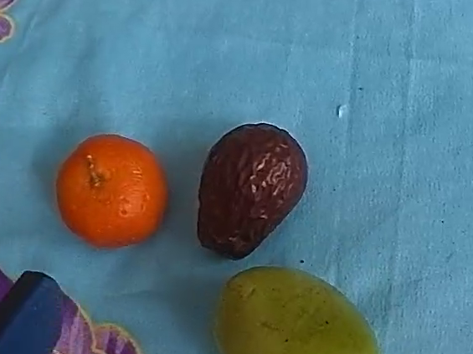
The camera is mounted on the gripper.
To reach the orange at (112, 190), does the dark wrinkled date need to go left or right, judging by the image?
left
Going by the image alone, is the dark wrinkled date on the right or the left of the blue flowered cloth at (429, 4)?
left
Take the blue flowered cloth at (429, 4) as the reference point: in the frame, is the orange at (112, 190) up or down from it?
down
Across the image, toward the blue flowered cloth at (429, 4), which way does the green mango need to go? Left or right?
right
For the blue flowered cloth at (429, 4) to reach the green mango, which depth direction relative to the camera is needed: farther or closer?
closer
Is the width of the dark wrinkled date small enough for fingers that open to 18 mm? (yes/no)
no
